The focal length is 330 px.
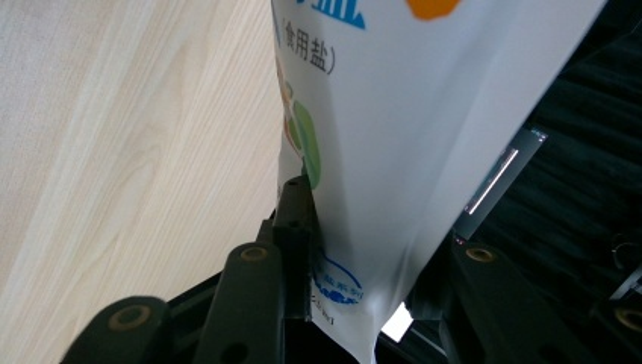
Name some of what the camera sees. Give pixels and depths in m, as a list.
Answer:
- white bag (424,129): 0.060 m

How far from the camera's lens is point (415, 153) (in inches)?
2.49

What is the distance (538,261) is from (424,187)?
71.57 inches

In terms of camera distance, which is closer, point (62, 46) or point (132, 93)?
point (62, 46)

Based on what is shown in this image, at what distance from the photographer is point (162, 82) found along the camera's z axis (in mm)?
212

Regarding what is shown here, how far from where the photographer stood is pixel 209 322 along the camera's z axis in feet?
0.175

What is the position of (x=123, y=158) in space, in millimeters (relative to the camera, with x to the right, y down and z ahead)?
(-132, -15, 219)

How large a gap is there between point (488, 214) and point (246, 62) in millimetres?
1531

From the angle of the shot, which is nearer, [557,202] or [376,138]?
[376,138]

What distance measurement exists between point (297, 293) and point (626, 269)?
1.977 meters

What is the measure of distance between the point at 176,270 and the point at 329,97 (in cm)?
37.6

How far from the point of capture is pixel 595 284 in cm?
150.7

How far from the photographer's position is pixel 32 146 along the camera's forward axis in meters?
0.164

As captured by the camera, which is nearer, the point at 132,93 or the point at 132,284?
the point at 132,93

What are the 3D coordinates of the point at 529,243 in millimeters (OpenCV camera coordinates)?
(977, 289, 1530)

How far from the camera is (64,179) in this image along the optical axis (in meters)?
0.189

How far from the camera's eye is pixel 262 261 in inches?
2.71

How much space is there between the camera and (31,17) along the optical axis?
136 mm
